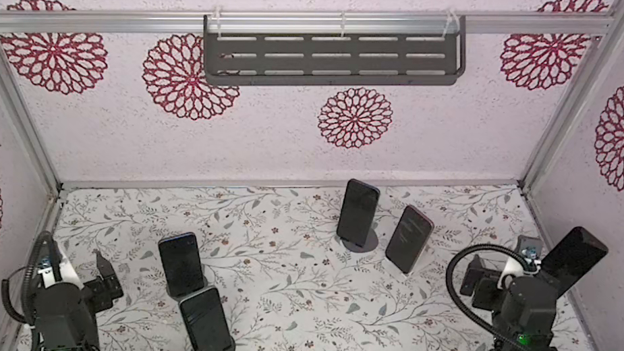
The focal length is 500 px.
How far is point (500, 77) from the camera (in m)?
1.069
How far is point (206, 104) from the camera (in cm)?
111.4
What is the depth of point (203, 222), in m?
1.164
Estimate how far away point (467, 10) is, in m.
0.948
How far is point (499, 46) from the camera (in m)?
1.012
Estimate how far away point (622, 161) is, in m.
0.969
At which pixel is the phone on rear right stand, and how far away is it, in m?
(413, 227), 0.985 m
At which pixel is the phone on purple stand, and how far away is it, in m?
(180, 268), 0.946 m
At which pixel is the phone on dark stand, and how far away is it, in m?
(207, 306), 0.834 m
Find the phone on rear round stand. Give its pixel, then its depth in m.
(359, 204), 1.031 m
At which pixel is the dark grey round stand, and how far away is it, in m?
(220, 350), 0.918 m
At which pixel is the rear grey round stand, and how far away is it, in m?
(370, 241), 1.149 m
